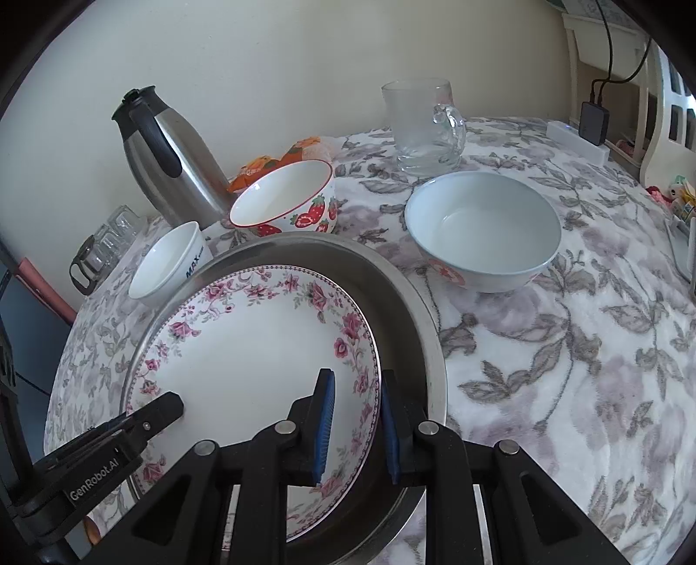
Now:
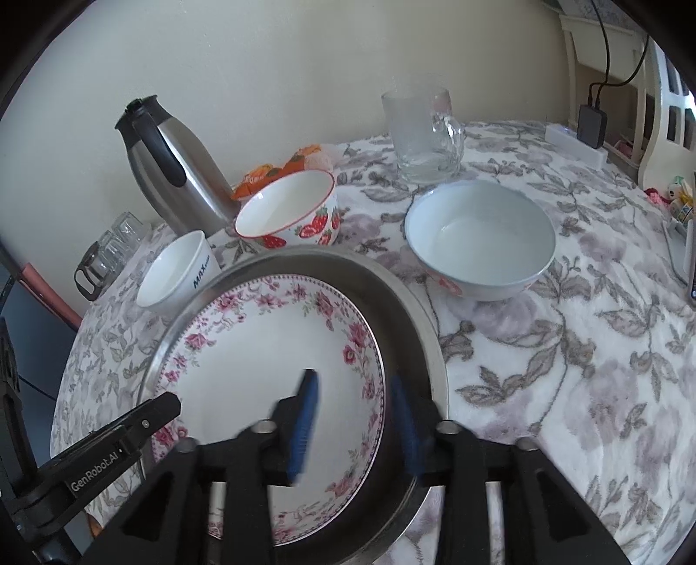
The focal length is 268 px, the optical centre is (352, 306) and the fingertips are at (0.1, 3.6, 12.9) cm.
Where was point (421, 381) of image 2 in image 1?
[417, 377]
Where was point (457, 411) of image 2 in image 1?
[460, 408]
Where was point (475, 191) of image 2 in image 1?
[478, 181]
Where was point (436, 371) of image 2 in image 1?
[434, 366]
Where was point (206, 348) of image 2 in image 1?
[190, 338]
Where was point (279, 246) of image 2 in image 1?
[274, 234]
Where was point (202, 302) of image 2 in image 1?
[190, 290]
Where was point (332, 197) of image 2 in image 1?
[330, 187]
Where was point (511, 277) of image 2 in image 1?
[516, 266]
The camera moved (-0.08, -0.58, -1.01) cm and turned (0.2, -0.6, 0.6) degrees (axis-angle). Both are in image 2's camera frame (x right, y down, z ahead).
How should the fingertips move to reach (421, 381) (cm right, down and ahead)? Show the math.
Same point in image 1: (417, 377)
Lens distortion: small
With the camera's turn undone = (417, 377) rotated by (-0.2, 0.6, -0.6) degrees = (421, 377)
Parallax in y = 377 − 381 = -4 px, too small to triangulate
Depth by eye ≈ 11.7 cm
Right of the camera ≈ 3.2 cm
Down from the camera ≈ 3.4 cm
Offset = (right, down, depth) − fingertips = (3.2, 3.4, 11.7) − (0.1, 3.6, 12.9) = (3.1, -0.2, -1.2) cm
Would the fingertips close on that exact spot? maybe
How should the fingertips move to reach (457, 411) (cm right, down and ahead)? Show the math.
Same point in image 1: (460, 408)
Lens distortion: too large to triangulate
Depth by eye ≈ 15.5 cm
Right of the camera ≈ 6.8 cm
Down from the camera ≈ 6.8 cm
Offset = (right, down, depth) − fingertips = (6.8, 6.8, 15.5) − (0.1, 3.6, 12.9) = (6.7, 3.2, 2.6) cm
Would the fingertips close on that exact spot? no
